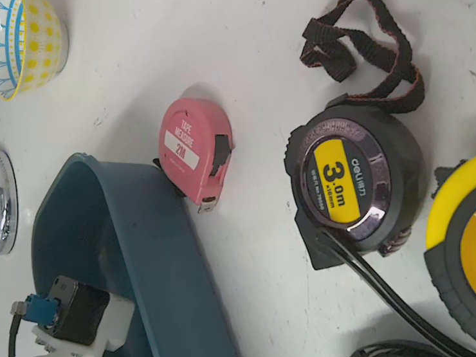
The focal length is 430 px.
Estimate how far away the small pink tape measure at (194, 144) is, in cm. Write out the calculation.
True size ≈ 5.8 cm
Edge pixels: (182, 192), (207, 99)
Apparent size = √((207 - 182)² + (192 - 99)²) = 96 px
Distance from the camera = focal length · true size / apparent size = 430 · 5.8 / 96 = 26.0 cm
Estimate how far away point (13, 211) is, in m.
0.586
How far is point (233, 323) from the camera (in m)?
0.277
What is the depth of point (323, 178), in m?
0.184
